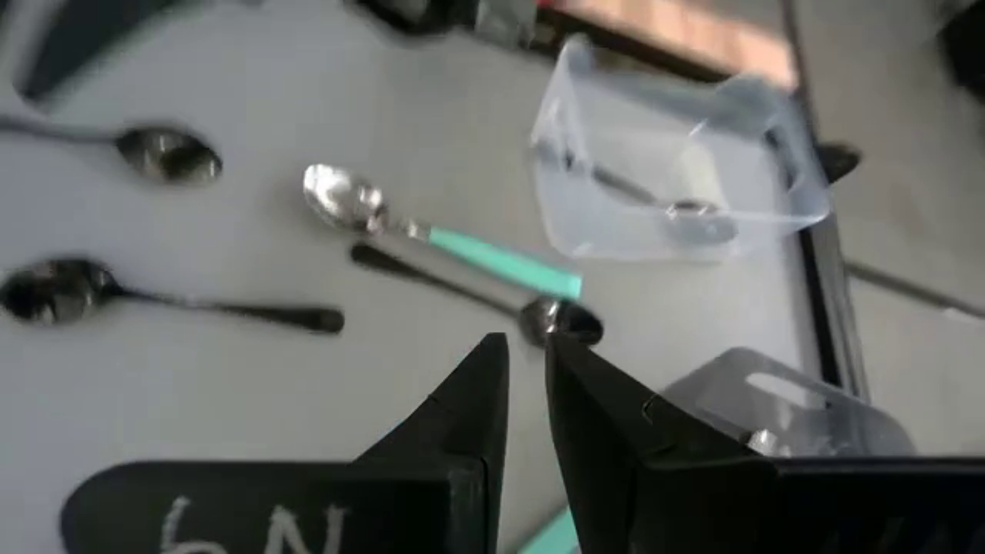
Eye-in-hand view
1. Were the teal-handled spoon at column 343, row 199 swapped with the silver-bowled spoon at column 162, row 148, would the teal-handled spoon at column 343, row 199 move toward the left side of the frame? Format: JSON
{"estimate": "yes"}
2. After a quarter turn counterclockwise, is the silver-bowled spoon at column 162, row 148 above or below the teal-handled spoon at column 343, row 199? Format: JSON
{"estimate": "below"}
